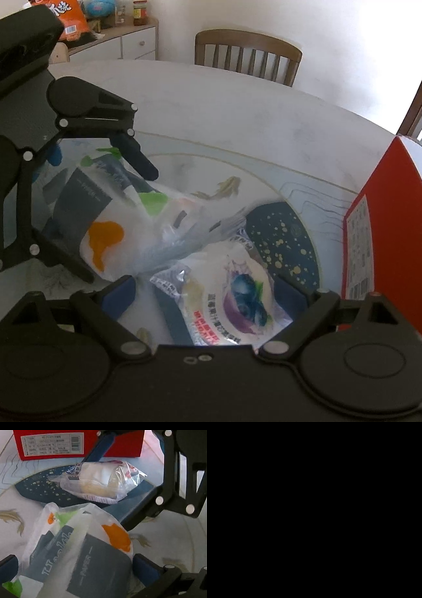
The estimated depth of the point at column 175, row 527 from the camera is 7.3 inches.
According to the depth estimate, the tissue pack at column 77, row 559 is 4.0 inches from the camera.
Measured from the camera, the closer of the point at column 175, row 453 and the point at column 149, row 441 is the point at column 175, row 453.
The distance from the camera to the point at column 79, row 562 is 4.0 inches.
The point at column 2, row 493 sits 7.7 inches from the camera.
